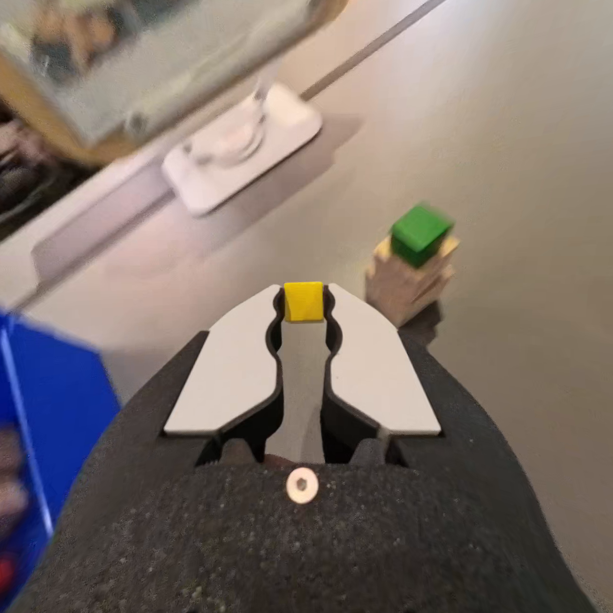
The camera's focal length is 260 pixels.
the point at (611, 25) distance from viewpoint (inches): 12.5
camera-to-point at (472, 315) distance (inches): 9.3
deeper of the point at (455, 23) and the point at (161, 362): point at (455, 23)
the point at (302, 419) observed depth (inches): 9.4
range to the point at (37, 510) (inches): 10.3
